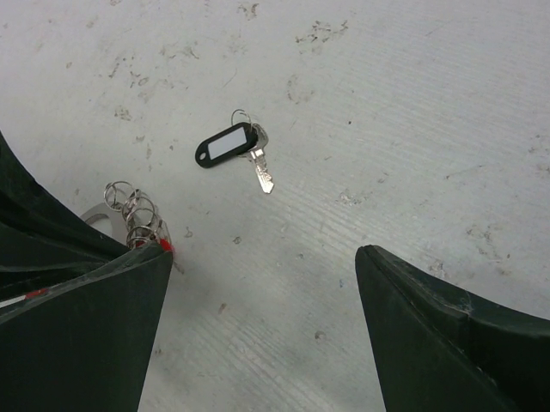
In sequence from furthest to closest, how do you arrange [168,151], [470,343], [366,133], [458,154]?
[168,151] > [366,133] > [458,154] > [470,343]

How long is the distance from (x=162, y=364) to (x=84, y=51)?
0.978 ft

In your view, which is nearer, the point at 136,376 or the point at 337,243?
the point at 136,376

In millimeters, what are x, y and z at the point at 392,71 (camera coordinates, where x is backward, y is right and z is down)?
(-242, 76, -87)

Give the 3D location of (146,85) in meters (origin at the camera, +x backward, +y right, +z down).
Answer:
(-0.310, -0.108, -0.101)

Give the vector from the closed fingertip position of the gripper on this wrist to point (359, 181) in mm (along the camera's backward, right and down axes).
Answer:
(-78, 57, -33)

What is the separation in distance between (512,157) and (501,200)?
0.084 ft

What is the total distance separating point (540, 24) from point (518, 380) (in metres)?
0.242

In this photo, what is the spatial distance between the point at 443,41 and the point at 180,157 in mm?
194

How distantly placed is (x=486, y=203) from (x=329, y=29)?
6.33 inches

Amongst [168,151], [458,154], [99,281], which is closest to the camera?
[99,281]

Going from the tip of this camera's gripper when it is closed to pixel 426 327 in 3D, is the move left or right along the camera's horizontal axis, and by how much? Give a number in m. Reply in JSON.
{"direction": "right", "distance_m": 0.040}

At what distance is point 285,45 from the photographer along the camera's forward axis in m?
0.276

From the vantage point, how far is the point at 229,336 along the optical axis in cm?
22.5

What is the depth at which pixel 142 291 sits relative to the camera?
4.70 inches

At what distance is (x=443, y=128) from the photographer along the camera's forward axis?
221mm

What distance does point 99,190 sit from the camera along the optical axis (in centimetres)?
29.3

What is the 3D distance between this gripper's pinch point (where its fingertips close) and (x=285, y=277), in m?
0.080

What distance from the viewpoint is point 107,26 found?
352 mm

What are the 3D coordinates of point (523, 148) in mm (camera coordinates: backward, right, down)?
(-203, 135, -32)

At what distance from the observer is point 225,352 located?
0.222 m

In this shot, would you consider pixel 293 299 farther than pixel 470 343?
Yes

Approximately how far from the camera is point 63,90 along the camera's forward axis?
0.345 metres

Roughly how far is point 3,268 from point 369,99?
0.710 feet

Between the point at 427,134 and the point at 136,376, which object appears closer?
the point at 136,376

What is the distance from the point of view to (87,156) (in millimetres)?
308

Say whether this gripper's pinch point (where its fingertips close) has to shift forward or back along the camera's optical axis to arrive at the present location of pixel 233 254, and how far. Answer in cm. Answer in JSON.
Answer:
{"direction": "forward", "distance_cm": 9.0}
